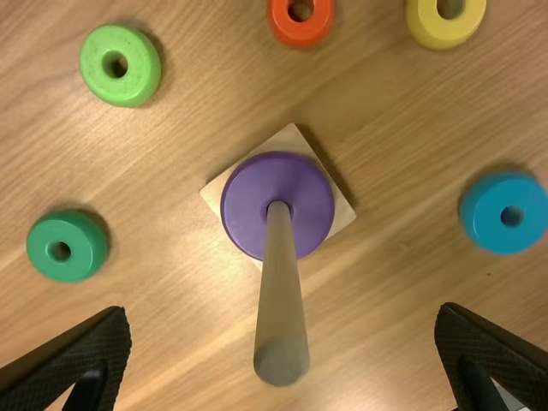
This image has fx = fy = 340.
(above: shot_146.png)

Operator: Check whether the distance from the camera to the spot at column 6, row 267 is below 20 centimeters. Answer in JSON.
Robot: {"result": false}
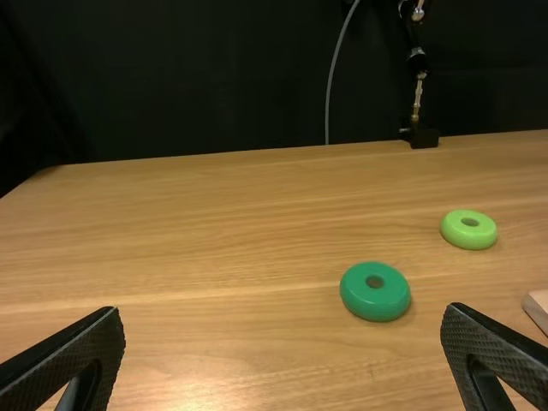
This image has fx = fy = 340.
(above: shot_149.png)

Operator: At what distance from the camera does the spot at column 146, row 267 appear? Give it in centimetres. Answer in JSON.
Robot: {"result_cm": 34.7}
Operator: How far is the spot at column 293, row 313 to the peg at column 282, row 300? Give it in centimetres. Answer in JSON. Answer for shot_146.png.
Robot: {"result_cm": 0.7}
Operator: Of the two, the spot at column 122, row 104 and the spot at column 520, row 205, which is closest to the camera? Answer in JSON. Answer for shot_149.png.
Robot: {"result": "spot at column 520, row 205"}
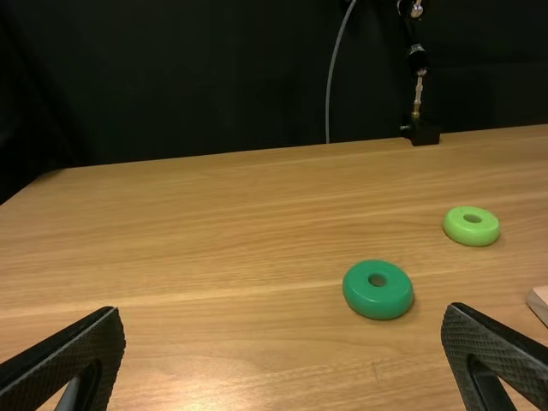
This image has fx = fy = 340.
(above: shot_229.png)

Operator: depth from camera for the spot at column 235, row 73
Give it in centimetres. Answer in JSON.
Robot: {"result_cm": 63.4}
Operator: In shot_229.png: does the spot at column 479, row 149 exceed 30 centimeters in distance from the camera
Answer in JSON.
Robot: {"result": true}
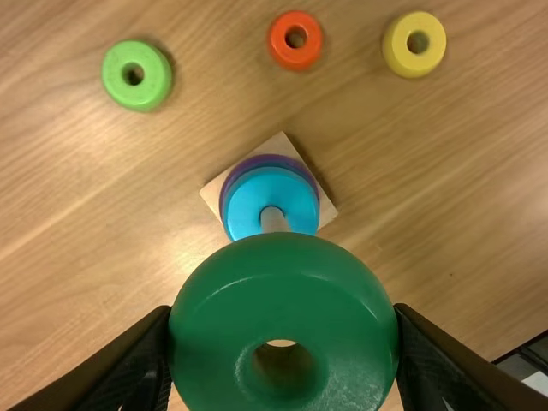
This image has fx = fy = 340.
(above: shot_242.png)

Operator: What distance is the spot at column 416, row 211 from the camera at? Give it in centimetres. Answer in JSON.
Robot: {"result_cm": 30.1}
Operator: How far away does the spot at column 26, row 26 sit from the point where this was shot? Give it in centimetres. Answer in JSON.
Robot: {"result_cm": 26.1}
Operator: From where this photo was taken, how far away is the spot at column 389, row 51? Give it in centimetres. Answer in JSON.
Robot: {"result_cm": 26.2}
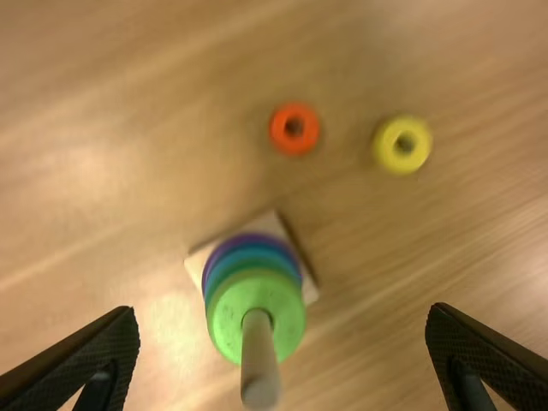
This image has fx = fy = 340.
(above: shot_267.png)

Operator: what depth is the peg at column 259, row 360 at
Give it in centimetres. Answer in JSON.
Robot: {"result_cm": 12.3}
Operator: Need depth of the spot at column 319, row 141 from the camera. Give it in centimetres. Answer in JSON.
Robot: {"result_cm": 29.6}
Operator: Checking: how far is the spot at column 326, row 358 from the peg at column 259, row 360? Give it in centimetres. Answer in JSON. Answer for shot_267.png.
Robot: {"result_cm": 20.1}
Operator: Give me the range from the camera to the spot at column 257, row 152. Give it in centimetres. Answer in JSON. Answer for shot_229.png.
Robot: {"result_cm": 60.3}
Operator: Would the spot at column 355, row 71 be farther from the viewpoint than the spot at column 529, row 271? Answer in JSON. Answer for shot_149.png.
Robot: {"result": true}
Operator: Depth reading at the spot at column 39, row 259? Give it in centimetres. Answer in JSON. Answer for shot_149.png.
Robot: {"result_cm": 37.1}
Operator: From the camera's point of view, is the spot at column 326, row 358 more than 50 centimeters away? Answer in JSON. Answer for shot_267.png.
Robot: {"result": false}
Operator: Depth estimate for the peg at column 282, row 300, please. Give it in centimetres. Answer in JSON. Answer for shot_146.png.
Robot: {"result_cm": 10.0}
